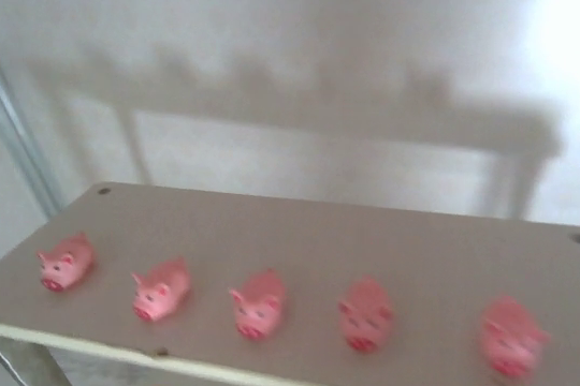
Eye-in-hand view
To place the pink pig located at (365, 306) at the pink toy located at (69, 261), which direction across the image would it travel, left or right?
left
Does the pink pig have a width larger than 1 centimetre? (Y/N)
Y
